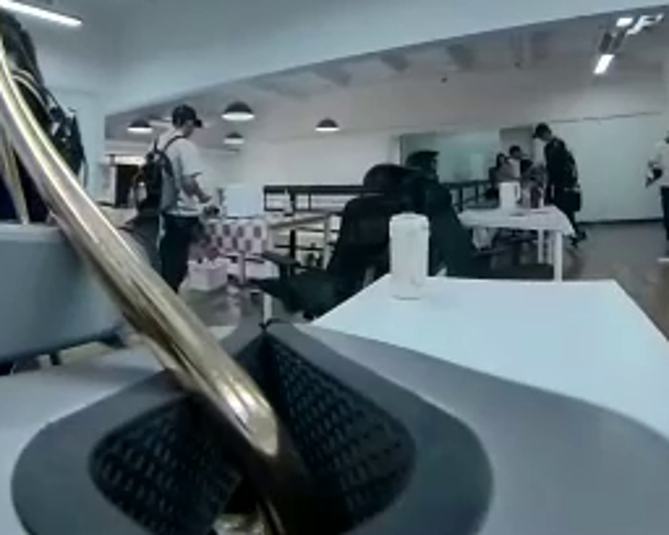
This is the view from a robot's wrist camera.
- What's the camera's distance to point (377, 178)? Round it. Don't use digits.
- One hundred eighty centimetres
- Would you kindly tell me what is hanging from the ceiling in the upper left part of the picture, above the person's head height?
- Those are dark, dome-shaped pendant lamps.
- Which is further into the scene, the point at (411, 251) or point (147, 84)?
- Point (147, 84)
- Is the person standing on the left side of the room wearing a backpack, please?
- Yes, they are.
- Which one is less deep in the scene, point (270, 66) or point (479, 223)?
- Point (479, 223)
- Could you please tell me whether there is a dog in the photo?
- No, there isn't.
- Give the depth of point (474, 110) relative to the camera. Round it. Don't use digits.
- Five hundred fifteen centimetres
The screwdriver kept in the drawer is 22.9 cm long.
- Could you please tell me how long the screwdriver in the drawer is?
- The screwdriver in the drawer is 22.9 cm long.
